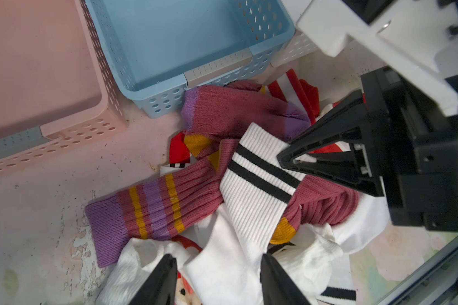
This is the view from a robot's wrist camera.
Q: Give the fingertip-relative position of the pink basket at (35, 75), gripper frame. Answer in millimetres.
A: 261 to the left; 58 up; 219 forward
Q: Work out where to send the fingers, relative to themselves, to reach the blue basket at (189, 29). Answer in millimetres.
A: 48 to the left; 114 up; 284 forward
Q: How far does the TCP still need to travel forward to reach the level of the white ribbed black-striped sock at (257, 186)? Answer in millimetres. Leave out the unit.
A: 93
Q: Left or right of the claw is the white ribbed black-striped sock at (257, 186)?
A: right
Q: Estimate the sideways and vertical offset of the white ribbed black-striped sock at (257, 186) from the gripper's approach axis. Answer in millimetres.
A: 39 to the right; 30 down
